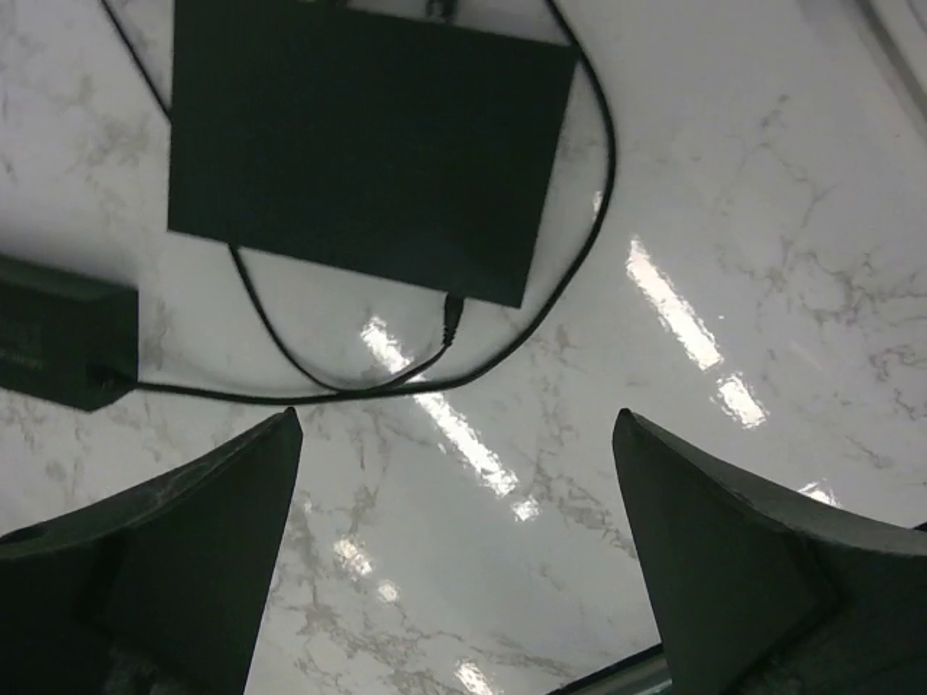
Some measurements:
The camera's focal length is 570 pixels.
**Robot, is the small black power adapter @ [68, 326] under 14 cm from your finger tips? Reply YES or NO.**
NO

**What's the distance between the gripper's fingertips and the black box @ [358, 141]? Use centimetres.**
I'd put it at 13.2 cm.

